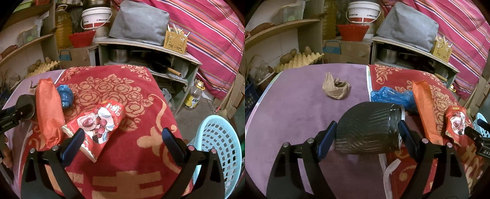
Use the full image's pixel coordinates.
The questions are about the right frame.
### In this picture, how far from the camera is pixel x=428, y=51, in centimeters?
Its depth is about 58.0 cm.

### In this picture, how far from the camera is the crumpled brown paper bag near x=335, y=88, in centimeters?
Its depth is about 17.1 cm.

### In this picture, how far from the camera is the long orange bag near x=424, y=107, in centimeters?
Its depth is about 13.8 cm.

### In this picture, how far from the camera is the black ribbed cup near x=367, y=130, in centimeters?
Its depth is about 9.8 cm.

